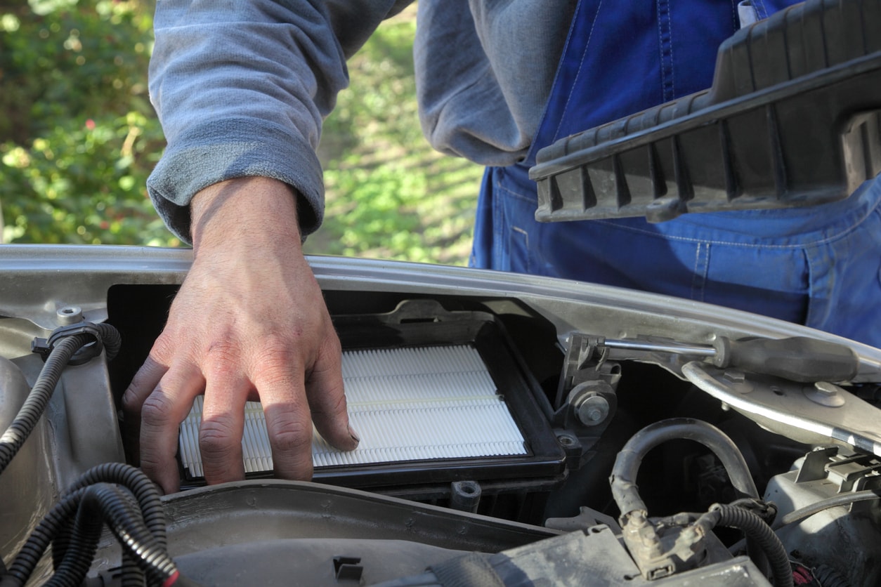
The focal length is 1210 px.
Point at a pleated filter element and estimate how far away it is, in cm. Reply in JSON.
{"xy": [396, 411], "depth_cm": 66.2}
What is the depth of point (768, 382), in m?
0.651
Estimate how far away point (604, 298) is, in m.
0.700
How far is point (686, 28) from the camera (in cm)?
72.6
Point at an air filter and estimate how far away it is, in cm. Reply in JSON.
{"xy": [416, 406], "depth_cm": 66.6}
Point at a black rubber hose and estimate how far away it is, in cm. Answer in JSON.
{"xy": [662, 436], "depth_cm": 61.7}
